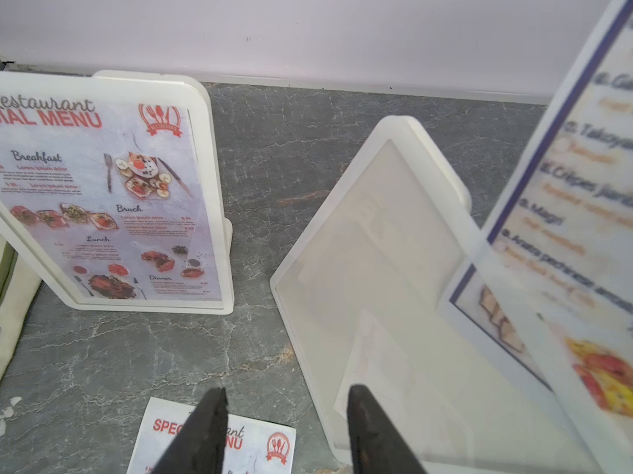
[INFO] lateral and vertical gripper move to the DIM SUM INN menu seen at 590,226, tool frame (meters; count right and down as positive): 0.10, -0.05
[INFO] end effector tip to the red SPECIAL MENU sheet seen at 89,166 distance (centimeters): 17
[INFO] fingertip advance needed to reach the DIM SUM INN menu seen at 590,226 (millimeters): 25
